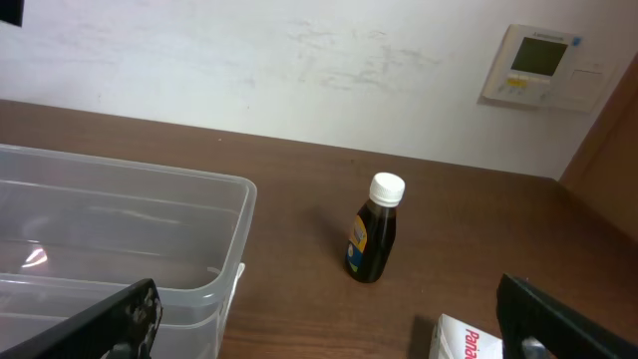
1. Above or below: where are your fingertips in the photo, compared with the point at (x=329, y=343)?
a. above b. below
a.
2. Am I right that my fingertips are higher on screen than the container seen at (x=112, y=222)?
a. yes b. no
b.
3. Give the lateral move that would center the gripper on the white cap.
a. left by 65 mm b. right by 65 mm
b.
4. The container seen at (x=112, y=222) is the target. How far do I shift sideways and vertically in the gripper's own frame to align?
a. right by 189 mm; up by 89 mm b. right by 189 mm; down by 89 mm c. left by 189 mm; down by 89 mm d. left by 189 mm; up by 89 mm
c.
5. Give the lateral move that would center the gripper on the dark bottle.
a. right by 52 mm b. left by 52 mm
a.
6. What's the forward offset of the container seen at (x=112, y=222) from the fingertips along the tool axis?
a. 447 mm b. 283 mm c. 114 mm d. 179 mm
d.
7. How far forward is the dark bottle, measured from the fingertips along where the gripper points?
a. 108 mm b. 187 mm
b.
